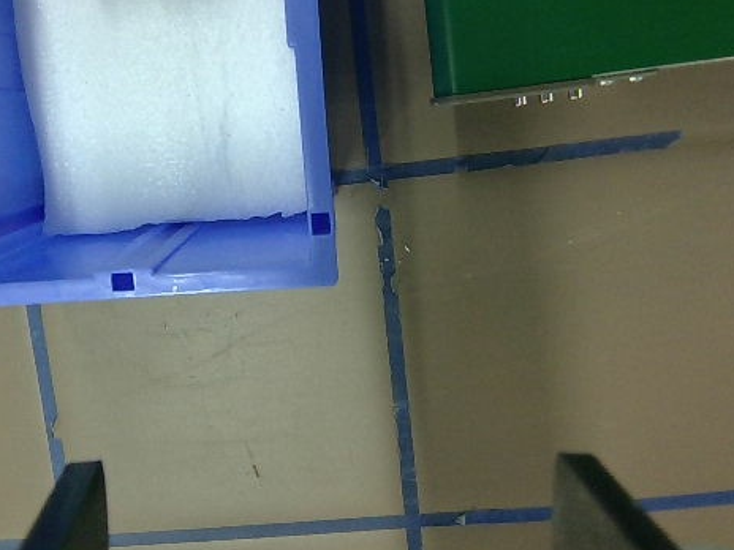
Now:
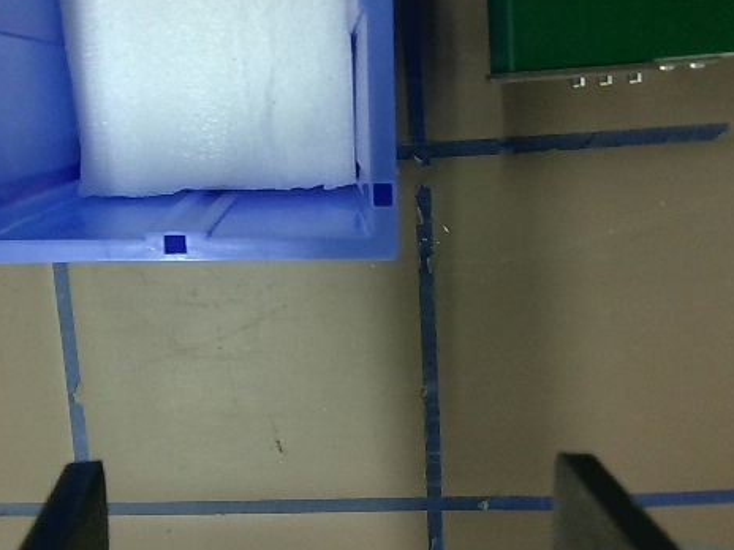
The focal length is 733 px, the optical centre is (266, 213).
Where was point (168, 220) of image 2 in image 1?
[121, 257]
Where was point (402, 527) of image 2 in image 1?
[382, 546]
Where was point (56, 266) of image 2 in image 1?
[27, 305]
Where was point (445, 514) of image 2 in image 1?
[424, 531]
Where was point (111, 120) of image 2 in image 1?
[72, 160]
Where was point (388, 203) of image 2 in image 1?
[326, 231]
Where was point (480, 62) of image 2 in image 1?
[427, 86]
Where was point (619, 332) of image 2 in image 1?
[584, 343]
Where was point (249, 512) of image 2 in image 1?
[231, 538]
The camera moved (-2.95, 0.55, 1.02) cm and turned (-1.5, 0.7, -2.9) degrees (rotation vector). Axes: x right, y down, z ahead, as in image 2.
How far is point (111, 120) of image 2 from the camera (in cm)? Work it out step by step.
Same point in image 1: (72, 160)
Lens distortion: small
Corrected for the turn = (72, 160) rotated by (1.5, -0.7, 2.9) degrees = (65, 130)
Shift in x = 65 - 111 = -46 px
Pixels from centre = 65 - 266 = -201 px
Depth = (focal length · move right - pixels from centre · move ahead) / shift = (733 · (-2.95) - (-201) · 1.02) / (-46) = (-2162.35 - (-205.02)) / (-46) = -1957.33 / (-46) = 42.6 cm
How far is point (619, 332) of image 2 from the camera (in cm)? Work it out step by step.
Same point in image 1: (584, 343)
Lens distortion: small
Corrected for the turn = (584, 343) rotated by (1.5, -0.7, 2.9) degrees = (566, 338)
Shift in x = 566 - 619 = -53 px
Pixels from centre = 566 - 266 = 300 px
Depth = (focal length · move right - pixels from centre · move ahead) / shift = (733 · (-2.95) - 300 · 1.02) / (-53) = (-2162.35 - 306) / (-53) = -2468.35 / (-53) = 46.6 cm
